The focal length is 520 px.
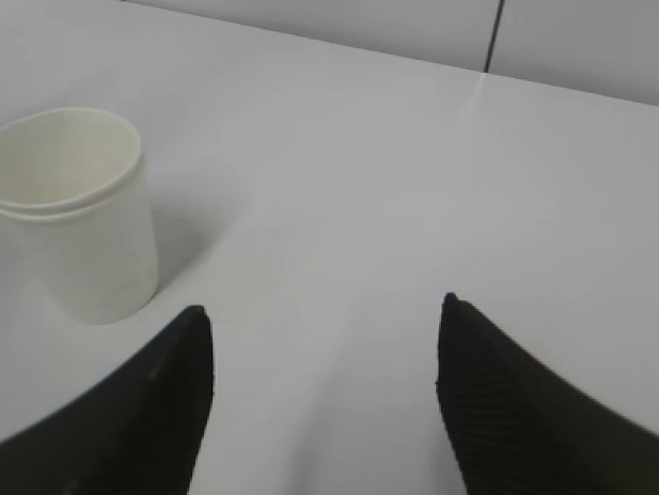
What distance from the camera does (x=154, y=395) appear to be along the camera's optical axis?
0.281 ft

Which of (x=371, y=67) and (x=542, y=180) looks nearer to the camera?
(x=542, y=180)

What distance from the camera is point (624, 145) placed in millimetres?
394

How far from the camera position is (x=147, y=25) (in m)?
0.536

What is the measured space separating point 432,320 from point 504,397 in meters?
0.187

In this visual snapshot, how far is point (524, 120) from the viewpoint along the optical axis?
0.417 m

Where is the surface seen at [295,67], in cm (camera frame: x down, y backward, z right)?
(-16.4, -47.4, -3.1)

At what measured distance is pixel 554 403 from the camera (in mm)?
79

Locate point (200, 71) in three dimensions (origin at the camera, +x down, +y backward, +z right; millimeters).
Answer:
(-158, -467, -116)

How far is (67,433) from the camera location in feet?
0.236

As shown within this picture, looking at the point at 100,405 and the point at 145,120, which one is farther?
the point at 145,120

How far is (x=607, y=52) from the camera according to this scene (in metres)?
0.447

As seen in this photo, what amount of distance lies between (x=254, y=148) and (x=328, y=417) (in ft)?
0.708

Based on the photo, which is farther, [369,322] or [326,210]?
[326,210]

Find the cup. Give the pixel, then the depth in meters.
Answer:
[100, 247], 0.227 meters

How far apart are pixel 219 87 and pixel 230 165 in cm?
11.6

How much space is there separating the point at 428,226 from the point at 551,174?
0.357 ft

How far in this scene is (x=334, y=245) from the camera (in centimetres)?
31.1
